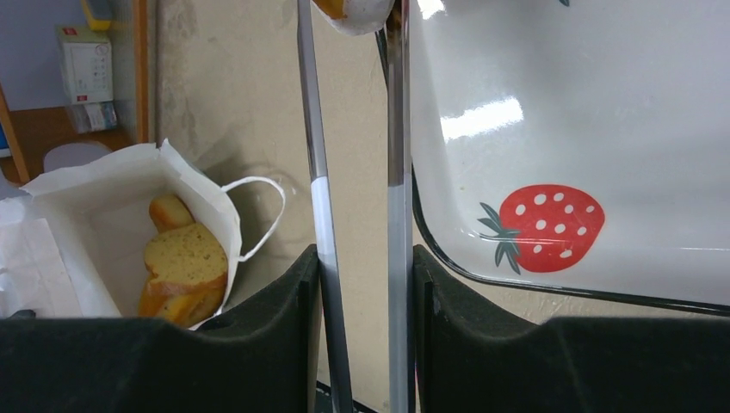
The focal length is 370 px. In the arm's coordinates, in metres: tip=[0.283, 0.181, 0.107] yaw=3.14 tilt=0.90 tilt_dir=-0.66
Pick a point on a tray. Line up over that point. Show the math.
Tray: at (571, 92)
Where the gripper would land: (483, 195)
Error right in the image ≈ 0.036 m
Error up in the image ≈ 0.058 m
Image right, in the arm's axes = (cos(yaw), sin(yaw)) = (cos(3.14), sin(3.14)) = (-1.000, 0.002)
Image up, in the arm's axes = (-sin(yaw), cos(yaw)) = (-0.002, -1.000)
Move = error right × image right + error up × image up = 0.036 × (-1.000, 0.002) + 0.058 × (-0.002, -1.000) = (-0.036, -0.058) m
Goal = tip + move = (0.283, 0.181) + (-0.036, -0.058) = (0.247, 0.123) m
Length of the move = √((-0.036)² + (-0.058)²) = 0.068 m
Lined up before moving (within 0.02 m)? 0.068 ≥ 0.02, so no
